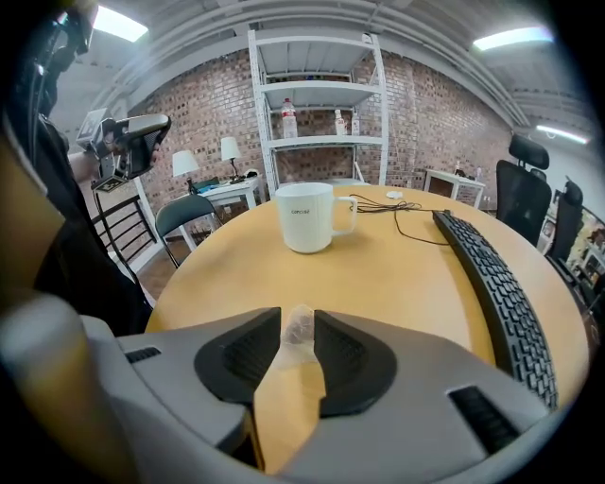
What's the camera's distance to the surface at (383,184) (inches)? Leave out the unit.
42.0

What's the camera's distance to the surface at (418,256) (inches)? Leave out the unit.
7.4

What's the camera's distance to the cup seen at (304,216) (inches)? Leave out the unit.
7.7

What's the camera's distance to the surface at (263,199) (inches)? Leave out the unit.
60.1

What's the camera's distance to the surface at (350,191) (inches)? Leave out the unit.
21.3

